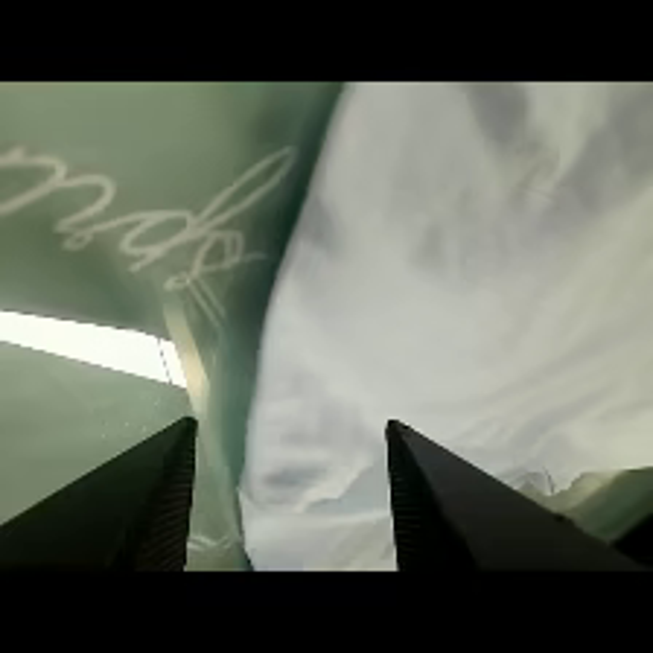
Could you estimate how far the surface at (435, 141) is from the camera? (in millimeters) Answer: 194 millimeters
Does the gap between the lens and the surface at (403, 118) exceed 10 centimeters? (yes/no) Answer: Yes
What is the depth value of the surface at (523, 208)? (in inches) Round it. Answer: 9 inches
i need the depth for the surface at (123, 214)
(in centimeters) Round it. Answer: 16 centimeters
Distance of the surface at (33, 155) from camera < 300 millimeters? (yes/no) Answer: Yes
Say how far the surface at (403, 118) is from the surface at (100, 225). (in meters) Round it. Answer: 0.08 meters
